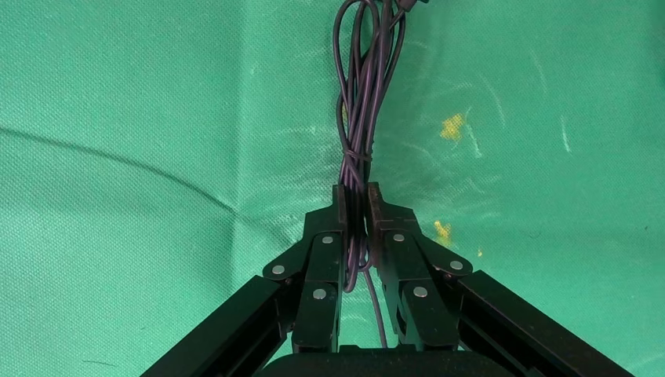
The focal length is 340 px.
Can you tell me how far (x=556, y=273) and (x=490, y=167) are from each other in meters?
0.086

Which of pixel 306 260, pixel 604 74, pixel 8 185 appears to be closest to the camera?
pixel 306 260

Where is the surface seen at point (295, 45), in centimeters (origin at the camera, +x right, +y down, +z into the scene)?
(-1.9, -7.2, 16.8)

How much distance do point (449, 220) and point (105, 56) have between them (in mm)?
193

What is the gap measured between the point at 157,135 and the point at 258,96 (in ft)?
0.171

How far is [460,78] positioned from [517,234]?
0.326 ft

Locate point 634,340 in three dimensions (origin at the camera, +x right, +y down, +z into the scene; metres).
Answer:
(0.209, 0.103, 0.236)

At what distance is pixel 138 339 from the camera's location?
0.179 m

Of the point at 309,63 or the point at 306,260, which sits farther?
the point at 309,63

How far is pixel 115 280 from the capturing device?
0.172 meters

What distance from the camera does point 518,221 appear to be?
0.204 metres

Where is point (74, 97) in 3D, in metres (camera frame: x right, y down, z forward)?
(-0.119, -0.043, 0.155)

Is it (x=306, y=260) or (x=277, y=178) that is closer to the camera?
(x=306, y=260)

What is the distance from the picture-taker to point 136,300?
6.88 inches

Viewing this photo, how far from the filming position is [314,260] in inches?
4.06

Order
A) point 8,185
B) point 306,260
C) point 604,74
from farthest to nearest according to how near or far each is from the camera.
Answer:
point 604,74, point 8,185, point 306,260

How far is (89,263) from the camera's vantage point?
16.8cm

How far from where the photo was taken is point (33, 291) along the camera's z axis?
0.545 feet

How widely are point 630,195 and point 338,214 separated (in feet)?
0.665

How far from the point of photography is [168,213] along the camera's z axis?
171mm

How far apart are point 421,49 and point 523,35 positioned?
6.0 centimetres

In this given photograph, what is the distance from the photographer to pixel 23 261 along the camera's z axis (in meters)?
0.163
